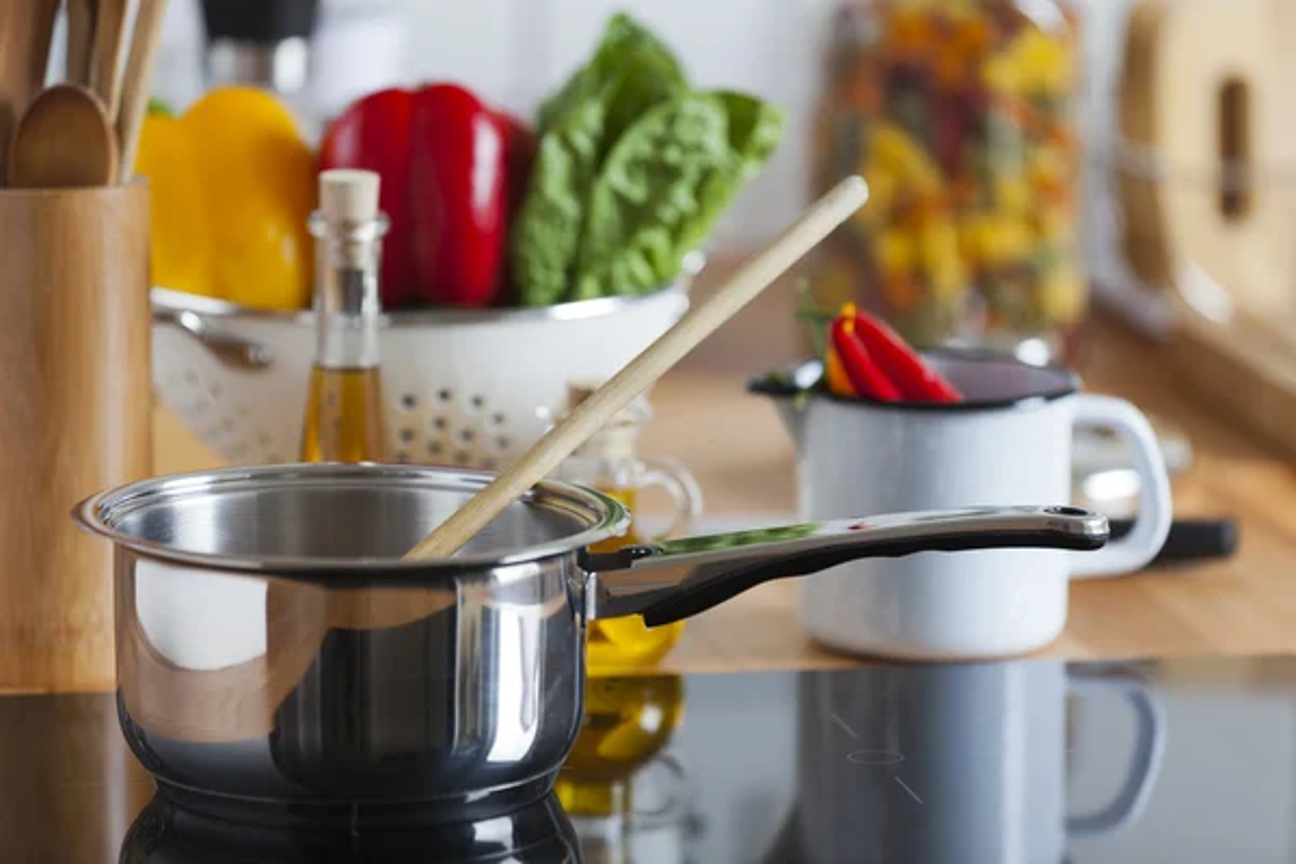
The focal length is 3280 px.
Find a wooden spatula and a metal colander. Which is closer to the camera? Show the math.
Wooden spatula: pixel (644, 368), depth: about 110.0 cm
Metal colander: pixel (422, 372), depth: about 138.5 cm
Depths: 110.0 < 138.5
Closer: wooden spatula
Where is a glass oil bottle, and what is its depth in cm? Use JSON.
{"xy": [346, 325], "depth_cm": 130.5}
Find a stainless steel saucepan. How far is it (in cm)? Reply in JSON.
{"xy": [413, 646], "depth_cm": 105.7}
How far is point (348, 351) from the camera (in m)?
1.31
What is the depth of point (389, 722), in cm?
106.1
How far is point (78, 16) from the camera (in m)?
1.26
